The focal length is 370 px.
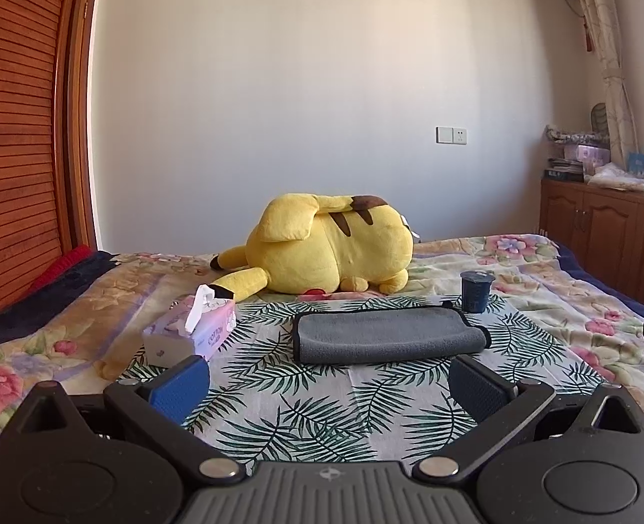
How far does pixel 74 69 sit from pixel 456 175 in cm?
172.7

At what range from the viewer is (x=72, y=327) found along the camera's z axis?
1.842 ft

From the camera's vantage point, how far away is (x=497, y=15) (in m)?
1.552

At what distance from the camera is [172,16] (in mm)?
1506

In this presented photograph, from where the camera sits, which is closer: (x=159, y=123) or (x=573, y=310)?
(x=573, y=310)

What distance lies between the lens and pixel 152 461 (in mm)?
57

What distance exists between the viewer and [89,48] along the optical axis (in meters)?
1.468

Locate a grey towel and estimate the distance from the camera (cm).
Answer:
(386, 334), 55.7 cm

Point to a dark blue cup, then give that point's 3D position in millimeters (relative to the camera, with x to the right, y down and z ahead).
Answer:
[476,291], at (282, 53, 641)

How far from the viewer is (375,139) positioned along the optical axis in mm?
1745

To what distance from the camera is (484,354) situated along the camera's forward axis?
504mm

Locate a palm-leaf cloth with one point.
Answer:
(308, 406)

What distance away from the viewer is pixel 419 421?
1.216ft

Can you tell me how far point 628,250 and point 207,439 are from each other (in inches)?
64.10

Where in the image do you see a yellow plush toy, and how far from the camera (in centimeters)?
(328,248), 81.6 centimeters

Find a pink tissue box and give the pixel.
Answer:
(198, 334)

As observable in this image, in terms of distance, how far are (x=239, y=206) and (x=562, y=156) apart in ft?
5.766

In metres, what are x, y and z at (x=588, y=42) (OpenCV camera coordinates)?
(1.586, -1.342, 1.507)

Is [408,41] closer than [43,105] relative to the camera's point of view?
No

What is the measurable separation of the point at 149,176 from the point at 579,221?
216.9cm

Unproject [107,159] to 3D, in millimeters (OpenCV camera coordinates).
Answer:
(-1142, -550, 1690)
